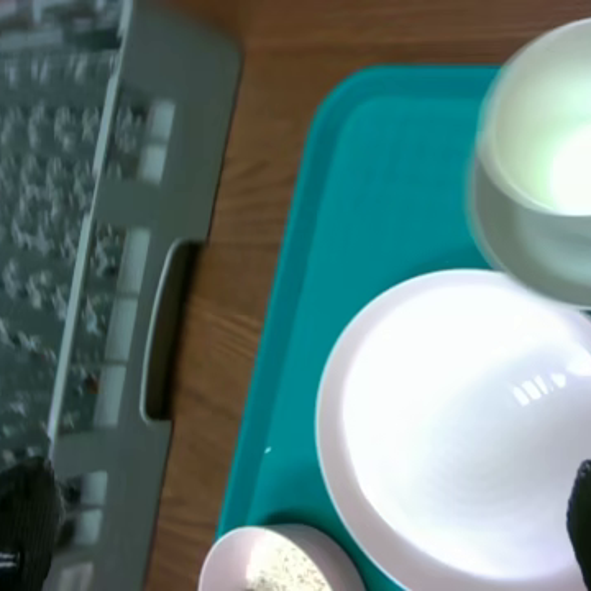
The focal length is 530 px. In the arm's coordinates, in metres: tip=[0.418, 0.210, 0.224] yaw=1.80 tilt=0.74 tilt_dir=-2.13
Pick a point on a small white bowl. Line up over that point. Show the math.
Small white bowl: pixel (314, 549)
Where the gripper would land: (540, 386)
Gap right in the image ≈ -0.128 m
Gap up in the image ≈ -0.105 m
Image right, in the arm's axes = (cos(yaw), sin(yaw)) = (cos(1.80), sin(1.80)) = (-0.227, 0.974)
Image up, in the arm's axes = (-sin(yaw), cos(yaw)) = (-0.974, -0.227)
Move = gap right * image right + gap up * image up = -0.128 * (-0.227, 0.974) + (-0.105) * (-0.974, -0.227) = (0.131, -0.101) m
New position = tip + move = (0.418, 0.210) + (0.131, -0.101) = (0.549, 0.109) m
Length of the move = sqrt(0.131^2 + (-0.101)^2) = 0.165 m
Lined up before the move (within 0.02 m)? 0.165 >= 0.02, so no
